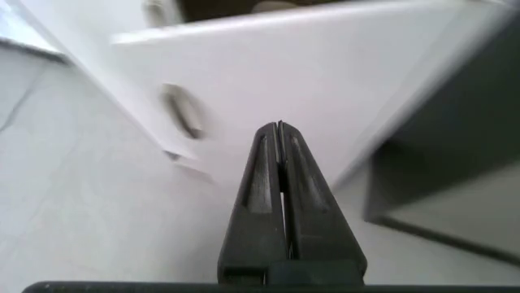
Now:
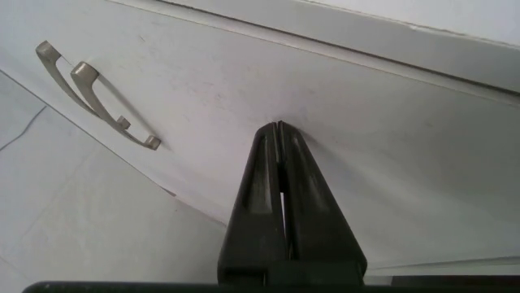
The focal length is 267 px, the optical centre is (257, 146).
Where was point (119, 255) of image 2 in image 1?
[134, 219]
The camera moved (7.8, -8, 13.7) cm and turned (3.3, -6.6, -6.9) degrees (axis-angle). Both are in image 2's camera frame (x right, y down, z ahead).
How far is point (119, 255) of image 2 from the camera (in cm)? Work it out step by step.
Same point in image 1: (134, 219)
Lens distortion: small
Without the rotation = (134, 219) rotated by (-3.3, 6.6, 6.9) degrees = (160, 219)
Disparity in x = 160 - 119 = 41 px
Pixels from centre = 160 - 257 = -97 px
Depth = (focal length · move right - pixels from centre · move ahead) / disparity = (267 · 7.8 - (-97) · 13.7) / 41 = (2082.6 - (-1328.9)) / 41 = 3411.5 / 41 = 83.2 cm
